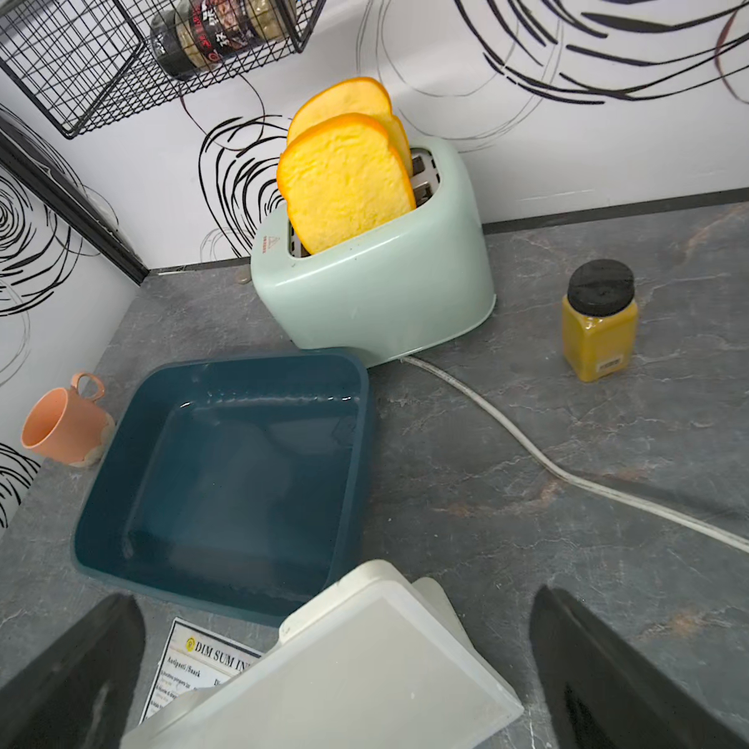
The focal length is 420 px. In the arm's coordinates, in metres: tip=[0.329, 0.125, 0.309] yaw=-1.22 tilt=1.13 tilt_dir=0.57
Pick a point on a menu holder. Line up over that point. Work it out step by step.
Menu holder: at (188, 666)
Spot straight below the gripper: (479, 661)
Error right in the image: about -0.304 m
Error up in the image: about 0.006 m
Image right, in the arm's axes = (cos(yaw), sin(yaw)) = (cos(-1.22), sin(-1.22)) = (0.344, -0.939)
Image up, in the arm's axes = (-sin(yaw), cos(yaw)) = (0.939, 0.344)
Move = error right * image right + error up * image up = -0.304 * (0.344, -0.939) + 0.006 * (0.939, 0.344) = (-0.099, 0.288) m
New position = tip + move = (0.329, 0.125) + (-0.099, 0.288) = (0.230, 0.413) m
Distance to move = sqrt((-0.099)^2 + 0.288^2) = 0.305 m
Lined up before the move (within 0.02 m)? 0.305 >= 0.02, so no
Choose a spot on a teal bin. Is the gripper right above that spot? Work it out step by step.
Teal bin: at (234, 467)
Spot straight below the gripper: (479, 661)
Error right in the image: about -0.271 m
Error up in the image: about 0.195 m
Image right, in the arm's axes = (cos(yaw), sin(yaw)) = (cos(-1.22), sin(-1.22)) = (0.344, -0.939)
Image up, in the arm's axes = (-sin(yaw), cos(yaw)) = (0.939, 0.344)
Move = error right * image right + error up * image up = -0.271 * (0.344, -0.939) + 0.195 * (0.939, 0.344) = (0.090, 0.322) m
New position = tip + move = (0.329, 0.125) + (0.090, 0.322) = (0.419, 0.447) m
Distance to move = sqrt(0.090^2 + 0.322^2) = 0.334 m
Lined up (within 0.02 m)? 0.334 >= 0.02, so no
